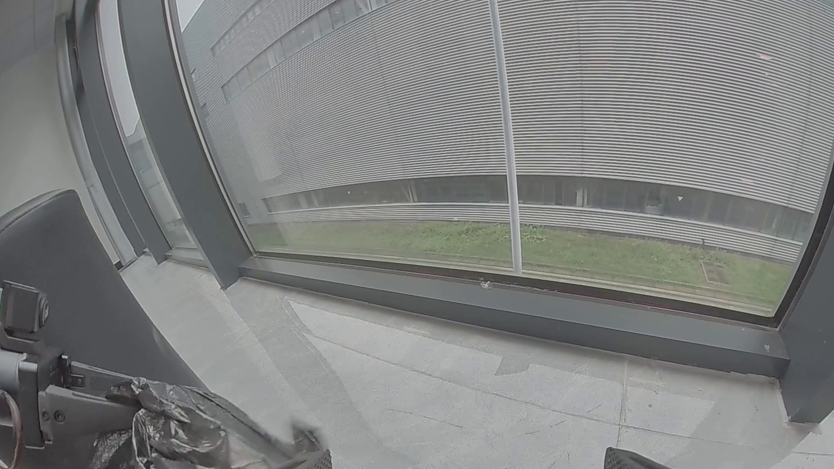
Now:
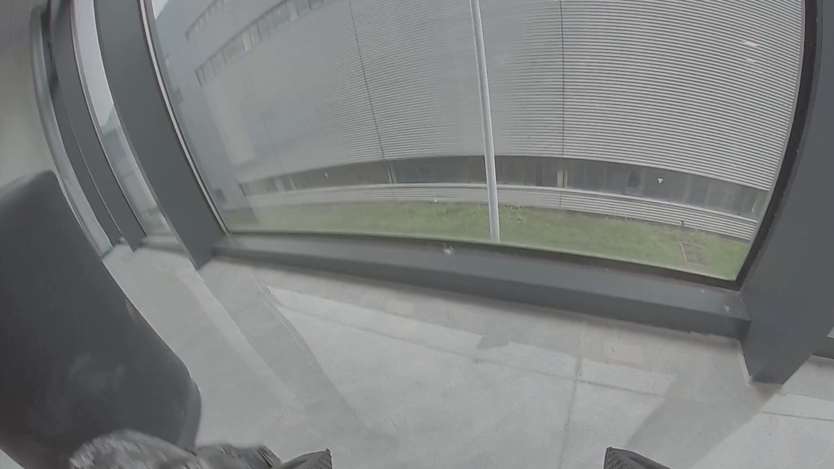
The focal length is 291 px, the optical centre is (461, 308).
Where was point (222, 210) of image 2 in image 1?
[248, 227]
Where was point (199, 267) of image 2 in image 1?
[225, 286]
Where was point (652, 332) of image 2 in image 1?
[694, 370]
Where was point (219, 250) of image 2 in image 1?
[245, 270]
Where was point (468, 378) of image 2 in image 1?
[511, 422]
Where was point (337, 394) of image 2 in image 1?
[373, 435]
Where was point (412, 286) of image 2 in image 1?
[447, 318]
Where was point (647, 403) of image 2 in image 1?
[691, 447]
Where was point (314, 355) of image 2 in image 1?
[346, 391]
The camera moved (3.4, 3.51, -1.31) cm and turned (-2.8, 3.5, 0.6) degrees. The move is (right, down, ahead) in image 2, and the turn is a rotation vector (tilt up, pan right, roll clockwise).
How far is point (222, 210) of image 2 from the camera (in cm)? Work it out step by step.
In image 1: (248, 227)
Lens distortion: too large to triangulate
Depth ≈ 78.6 cm
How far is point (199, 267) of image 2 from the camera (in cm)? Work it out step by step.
In image 1: (225, 286)
Lens distortion: too large to triangulate
Depth ≈ 79.7 cm
